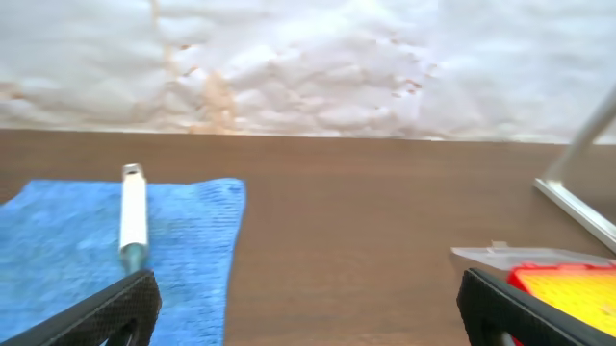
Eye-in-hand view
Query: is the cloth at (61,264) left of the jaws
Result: yes
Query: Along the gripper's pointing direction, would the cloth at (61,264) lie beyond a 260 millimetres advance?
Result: no
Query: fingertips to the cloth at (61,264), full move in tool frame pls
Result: 250 millimetres left, 142 millimetres down and 147 millimetres forward
